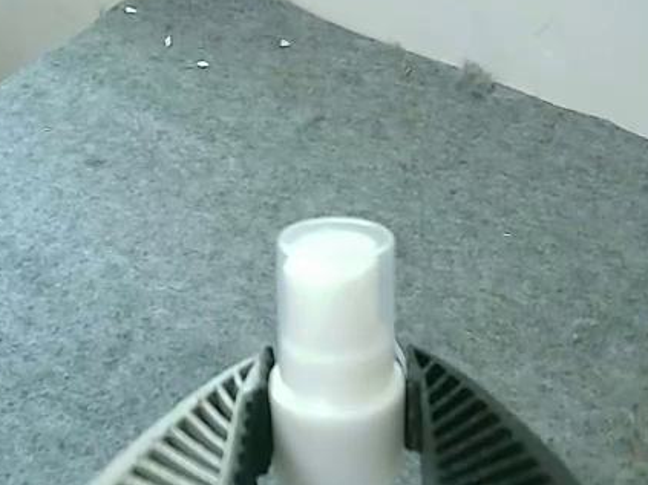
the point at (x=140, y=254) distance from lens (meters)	0.403
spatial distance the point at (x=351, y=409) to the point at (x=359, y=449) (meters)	0.008
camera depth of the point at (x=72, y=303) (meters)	0.378
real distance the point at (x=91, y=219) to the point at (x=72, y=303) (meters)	0.065
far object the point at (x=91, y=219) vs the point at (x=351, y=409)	point at (x=91, y=219)
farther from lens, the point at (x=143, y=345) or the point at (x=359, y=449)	point at (x=143, y=345)
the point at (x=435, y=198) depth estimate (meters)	0.440
